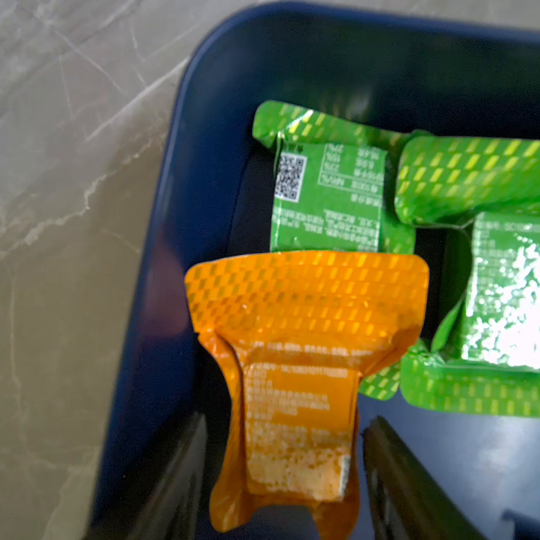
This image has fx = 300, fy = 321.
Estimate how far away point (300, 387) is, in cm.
8.4
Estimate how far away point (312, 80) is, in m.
0.090
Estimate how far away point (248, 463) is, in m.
0.087
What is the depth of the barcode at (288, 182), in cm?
8.9
